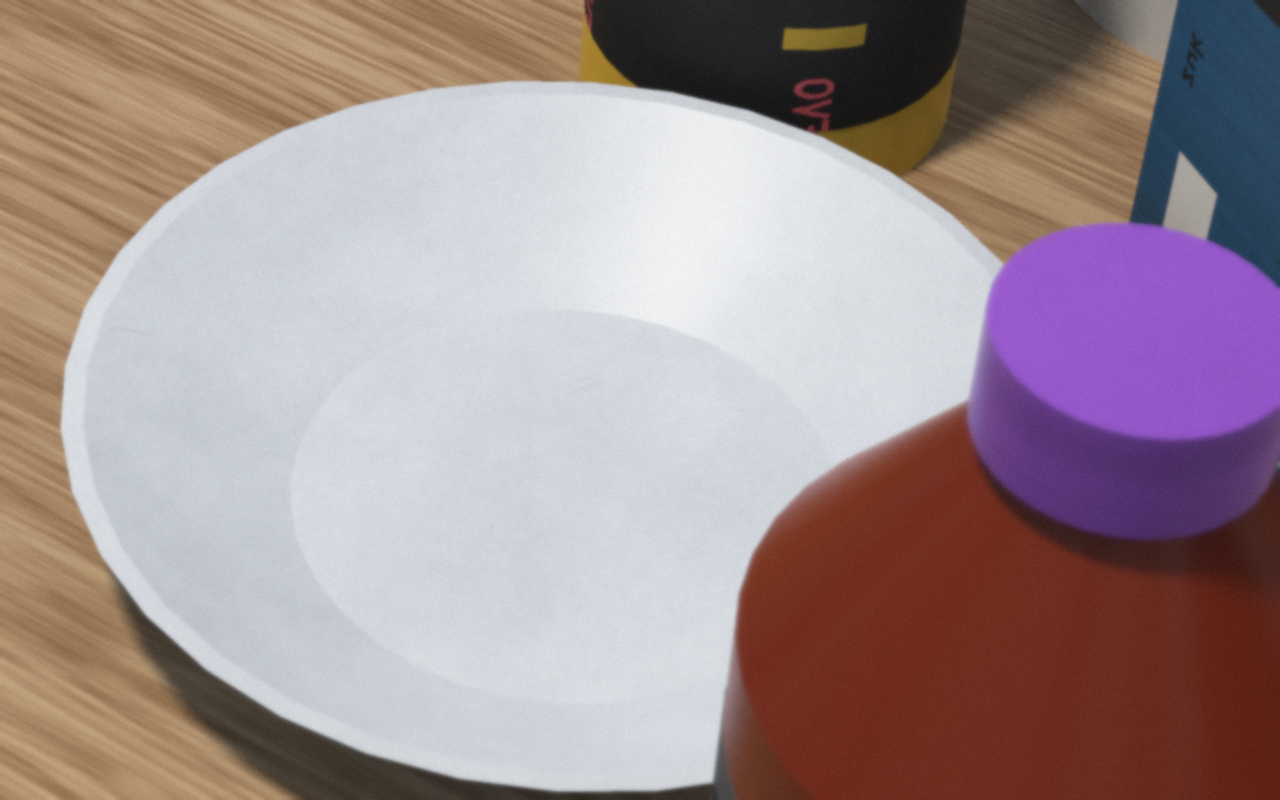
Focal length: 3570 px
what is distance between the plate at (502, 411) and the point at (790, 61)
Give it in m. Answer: 0.074
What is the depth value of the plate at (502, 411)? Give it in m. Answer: 0.527
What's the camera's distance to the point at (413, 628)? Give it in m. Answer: 0.495
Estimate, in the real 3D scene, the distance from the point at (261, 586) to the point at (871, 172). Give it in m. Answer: 0.119
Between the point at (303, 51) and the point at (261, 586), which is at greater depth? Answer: point at (303, 51)
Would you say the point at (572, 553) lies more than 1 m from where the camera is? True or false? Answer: False.
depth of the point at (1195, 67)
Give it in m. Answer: 0.516
